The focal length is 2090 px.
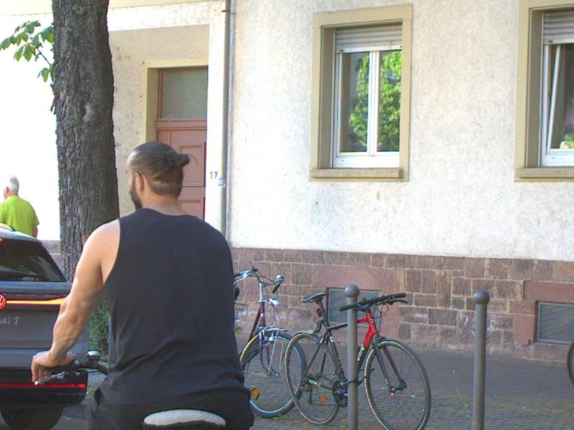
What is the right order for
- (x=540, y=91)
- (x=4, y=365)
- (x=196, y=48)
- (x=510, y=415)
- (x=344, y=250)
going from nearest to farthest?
(x=4, y=365) → (x=510, y=415) → (x=540, y=91) → (x=344, y=250) → (x=196, y=48)

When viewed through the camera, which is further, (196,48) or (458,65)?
(196,48)

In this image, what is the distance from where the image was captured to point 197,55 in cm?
2487

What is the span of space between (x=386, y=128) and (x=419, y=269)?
1653 mm

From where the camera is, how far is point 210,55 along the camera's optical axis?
2475 centimetres

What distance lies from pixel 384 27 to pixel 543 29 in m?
2.45

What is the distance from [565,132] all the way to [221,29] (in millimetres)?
5244

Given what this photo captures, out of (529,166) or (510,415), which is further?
(529,166)

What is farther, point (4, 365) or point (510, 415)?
point (510, 415)

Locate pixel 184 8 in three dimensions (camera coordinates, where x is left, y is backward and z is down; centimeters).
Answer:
(120, -2440, -241)

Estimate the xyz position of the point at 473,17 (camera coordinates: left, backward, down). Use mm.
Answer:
(-1877, -21159, -1974)

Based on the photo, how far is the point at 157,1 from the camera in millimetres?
24726

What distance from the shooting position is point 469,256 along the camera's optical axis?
21.1m

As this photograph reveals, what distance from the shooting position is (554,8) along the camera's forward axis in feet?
66.7

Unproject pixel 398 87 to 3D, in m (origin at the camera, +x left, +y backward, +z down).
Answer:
(-1.18, -22.29, -1.34)

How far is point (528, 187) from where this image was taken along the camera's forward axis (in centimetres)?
2054

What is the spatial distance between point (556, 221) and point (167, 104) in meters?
6.78

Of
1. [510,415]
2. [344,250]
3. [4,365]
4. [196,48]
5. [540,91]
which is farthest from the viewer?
[196,48]

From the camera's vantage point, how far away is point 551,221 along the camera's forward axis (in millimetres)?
20339

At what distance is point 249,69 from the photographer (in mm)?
23623

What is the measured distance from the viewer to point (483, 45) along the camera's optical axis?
21.1 metres

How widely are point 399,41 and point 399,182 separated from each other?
1.52m

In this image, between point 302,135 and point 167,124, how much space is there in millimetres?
2918
